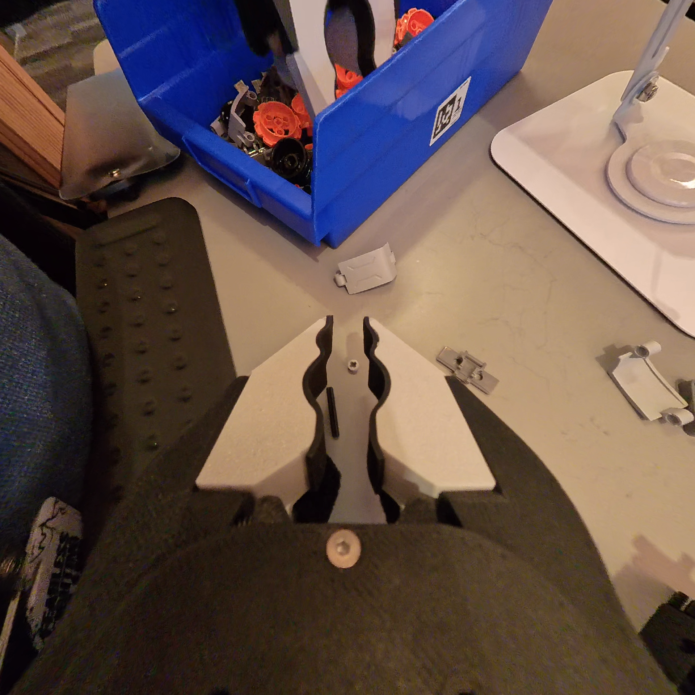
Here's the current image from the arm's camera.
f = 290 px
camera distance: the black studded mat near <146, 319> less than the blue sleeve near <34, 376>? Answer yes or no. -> No.
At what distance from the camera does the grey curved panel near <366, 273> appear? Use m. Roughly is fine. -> 0.21 meters.
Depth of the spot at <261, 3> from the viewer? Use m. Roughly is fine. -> 0.17 meters.
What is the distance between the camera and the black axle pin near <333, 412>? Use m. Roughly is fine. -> 0.19 meters.
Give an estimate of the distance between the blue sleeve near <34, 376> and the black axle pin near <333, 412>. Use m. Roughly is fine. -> 0.16 meters.
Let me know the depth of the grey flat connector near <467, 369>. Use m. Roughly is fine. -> 0.19 meters.
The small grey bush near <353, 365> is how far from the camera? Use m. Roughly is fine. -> 0.20 meters.
